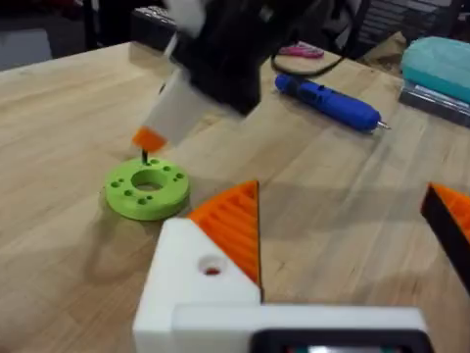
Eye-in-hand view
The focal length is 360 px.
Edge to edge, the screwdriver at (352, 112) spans 0.044 meters.
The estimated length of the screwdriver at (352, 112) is 0.225 meters.
